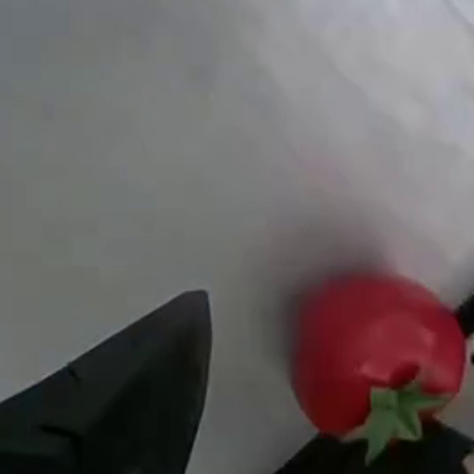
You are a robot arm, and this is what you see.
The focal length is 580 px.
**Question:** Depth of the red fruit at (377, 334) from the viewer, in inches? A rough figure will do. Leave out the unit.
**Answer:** 8

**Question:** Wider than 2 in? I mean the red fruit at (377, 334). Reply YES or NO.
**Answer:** YES

